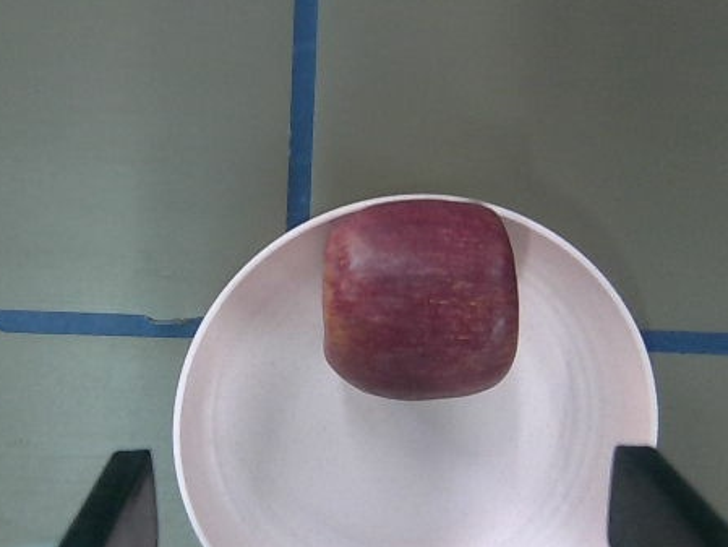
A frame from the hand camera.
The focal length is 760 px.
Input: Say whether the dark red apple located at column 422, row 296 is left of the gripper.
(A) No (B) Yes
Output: (A) No
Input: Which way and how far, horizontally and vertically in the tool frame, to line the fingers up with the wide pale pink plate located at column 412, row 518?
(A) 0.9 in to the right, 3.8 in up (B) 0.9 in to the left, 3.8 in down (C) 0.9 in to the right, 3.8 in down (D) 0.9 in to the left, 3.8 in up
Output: (C) 0.9 in to the right, 3.8 in down
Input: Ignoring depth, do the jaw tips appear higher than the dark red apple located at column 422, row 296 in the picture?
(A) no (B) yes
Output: (A) no
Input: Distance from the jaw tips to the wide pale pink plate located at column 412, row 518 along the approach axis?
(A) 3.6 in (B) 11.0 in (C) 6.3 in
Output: (C) 6.3 in
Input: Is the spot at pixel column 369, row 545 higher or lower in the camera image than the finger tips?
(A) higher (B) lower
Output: (B) lower
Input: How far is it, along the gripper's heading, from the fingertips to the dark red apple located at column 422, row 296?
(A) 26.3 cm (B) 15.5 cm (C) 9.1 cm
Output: (C) 9.1 cm
